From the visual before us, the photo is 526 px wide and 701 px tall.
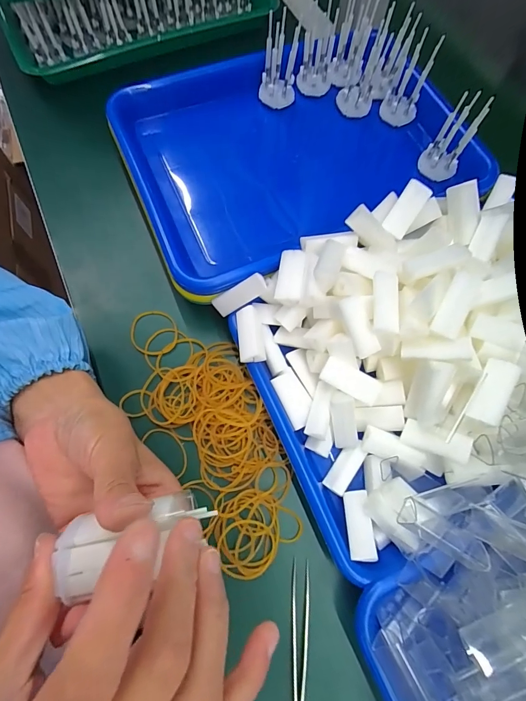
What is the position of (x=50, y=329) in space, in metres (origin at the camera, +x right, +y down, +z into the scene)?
(-0.148, -0.014, 0.244)

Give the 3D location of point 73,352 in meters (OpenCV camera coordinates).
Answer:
(-0.136, 0.001, 0.251)

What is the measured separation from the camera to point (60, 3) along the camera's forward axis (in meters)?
0.398

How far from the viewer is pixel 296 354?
11.84 inches

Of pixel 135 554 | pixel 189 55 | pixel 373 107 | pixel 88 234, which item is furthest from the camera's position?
pixel 88 234

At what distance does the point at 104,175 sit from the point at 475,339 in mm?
645

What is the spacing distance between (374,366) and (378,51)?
34.4 cm

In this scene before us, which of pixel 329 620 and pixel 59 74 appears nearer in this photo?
pixel 329 620

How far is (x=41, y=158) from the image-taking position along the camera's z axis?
1.979 ft

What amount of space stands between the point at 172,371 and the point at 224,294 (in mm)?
80

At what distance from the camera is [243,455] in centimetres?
27.9

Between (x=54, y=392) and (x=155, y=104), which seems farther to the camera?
(x=155, y=104)

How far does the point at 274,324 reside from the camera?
1.002 feet

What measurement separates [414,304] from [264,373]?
124 mm

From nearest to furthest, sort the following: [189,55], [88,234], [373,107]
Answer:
[373,107], [189,55], [88,234]

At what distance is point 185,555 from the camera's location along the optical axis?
146 mm

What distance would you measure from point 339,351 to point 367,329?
0.085 feet

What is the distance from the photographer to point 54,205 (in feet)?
2.209

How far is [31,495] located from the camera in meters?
0.217

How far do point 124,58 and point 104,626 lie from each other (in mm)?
550

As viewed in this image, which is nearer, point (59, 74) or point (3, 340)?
point (3, 340)

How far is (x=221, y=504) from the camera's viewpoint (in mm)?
276

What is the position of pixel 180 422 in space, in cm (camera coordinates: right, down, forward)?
(-6.8, 5.9, 29.0)
